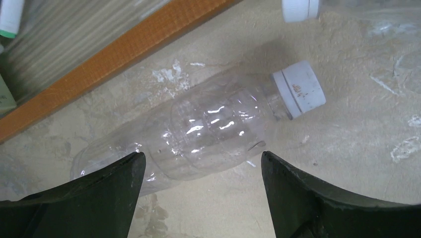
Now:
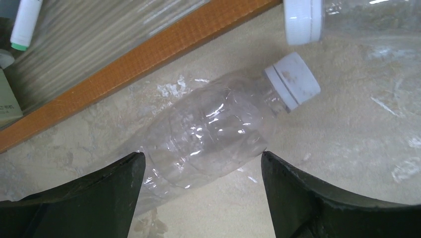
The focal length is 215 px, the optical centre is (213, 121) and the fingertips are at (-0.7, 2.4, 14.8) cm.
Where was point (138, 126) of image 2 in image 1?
[135, 114]
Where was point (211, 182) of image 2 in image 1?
[211, 173]
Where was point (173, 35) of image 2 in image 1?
[166, 16]
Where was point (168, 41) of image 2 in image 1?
[161, 23]
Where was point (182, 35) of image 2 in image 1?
[175, 17]
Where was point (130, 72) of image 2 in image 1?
[124, 57]
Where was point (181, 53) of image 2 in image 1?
[175, 36]
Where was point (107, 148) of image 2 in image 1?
[104, 136]
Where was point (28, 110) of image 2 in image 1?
[21, 100]
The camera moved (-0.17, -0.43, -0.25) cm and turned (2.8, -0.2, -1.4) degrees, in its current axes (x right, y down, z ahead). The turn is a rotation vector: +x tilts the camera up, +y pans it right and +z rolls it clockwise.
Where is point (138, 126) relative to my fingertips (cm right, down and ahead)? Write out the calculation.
In image 1: (135, 114)
Lens distortion: small
Corrected for the turn = (135, 114) rotated by (-2.8, 0.2, 1.4) degrees = (136, 123)
Shift in y = 123 - 126 = -3 px, too small to triangulate
Depth ≈ 21.5 cm
Right of the camera = (x - centre x) * depth / focal length = (138 - 213) * 21.5 / 215 = -7.5 cm
Down from the camera = (y - centre y) * depth / focal length = (126 - 121) * 21.5 / 215 = 0.5 cm
Offset = (right, down, depth) - fingertips = (-7.5, 0.5, 21.5) - (-0.7, 2.4, 14.8) = (-6.8, -1.9, 6.7) cm
Between the fingers? no
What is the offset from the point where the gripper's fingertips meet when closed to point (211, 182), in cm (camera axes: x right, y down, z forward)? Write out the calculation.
In image 1: (211, 173)
Lens distortion: small
Corrected for the turn = (211, 173) rotated by (-2.8, 0.2, 1.4) degrees = (210, 184)
Shift in y = 184 - 182 = 2 px, too small to triangulate
Depth ≈ 20.8 cm
Right of the camera = (x - centre x) * depth / focal length = (211 - 213) * 20.8 / 215 = -0.2 cm
Down from the camera = (y - centre y) * depth / focal length = (182 - 121) * 20.8 / 215 = 5.9 cm
Offset = (right, down, depth) - fingertips = (-0.2, 5.9, 20.8) - (-0.7, 2.4, 14.8) = (0.5, 3.5, 6.0) cm
Between the fingers? no
